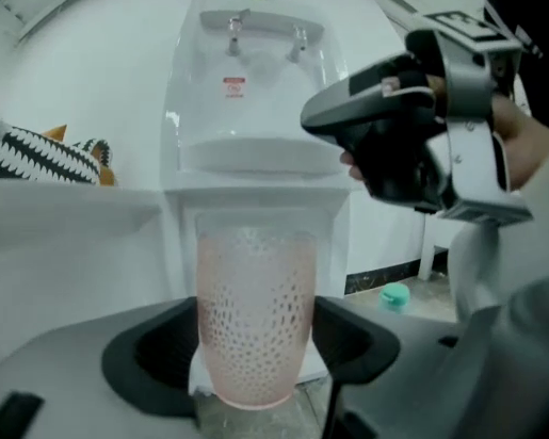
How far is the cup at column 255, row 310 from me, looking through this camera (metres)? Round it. About 0.07m
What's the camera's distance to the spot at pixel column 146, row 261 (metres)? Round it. About 0.14m
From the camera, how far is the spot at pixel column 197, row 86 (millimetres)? About 186mm
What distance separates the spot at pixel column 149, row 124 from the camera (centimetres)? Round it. About 42cm
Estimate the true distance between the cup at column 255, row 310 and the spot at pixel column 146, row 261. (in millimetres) About 152mm
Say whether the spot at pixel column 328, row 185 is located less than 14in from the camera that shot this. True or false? True
